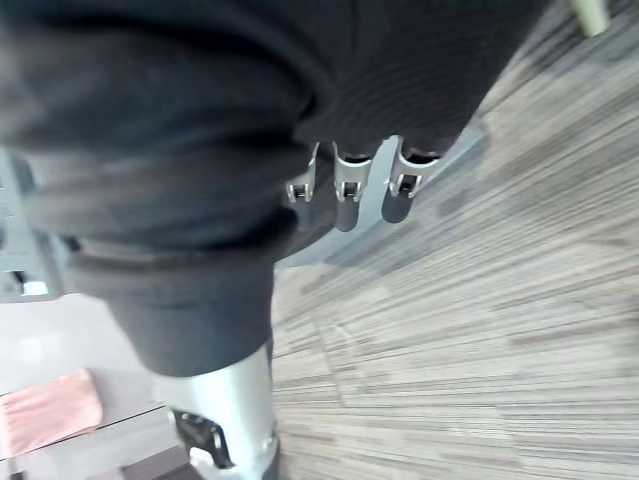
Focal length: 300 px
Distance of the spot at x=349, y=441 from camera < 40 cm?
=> no
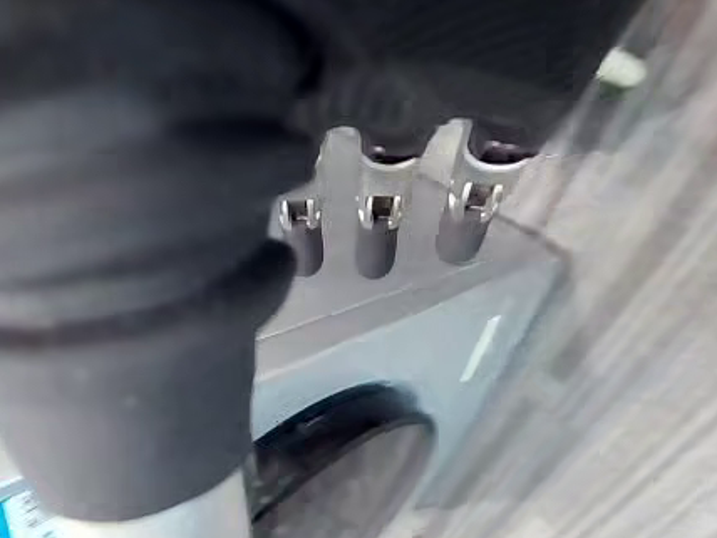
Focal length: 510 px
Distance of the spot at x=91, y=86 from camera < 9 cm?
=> yes
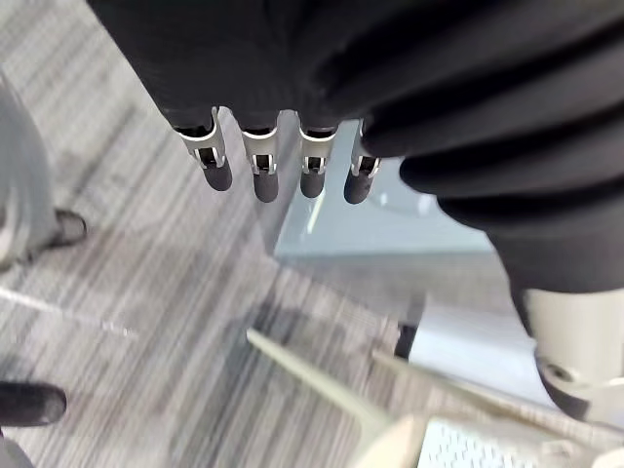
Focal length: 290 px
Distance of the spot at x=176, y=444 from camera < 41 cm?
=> no
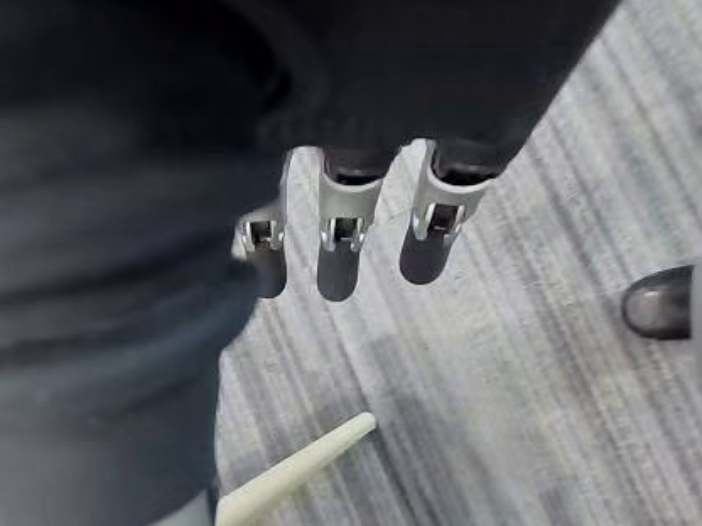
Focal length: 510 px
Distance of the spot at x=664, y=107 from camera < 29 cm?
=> no
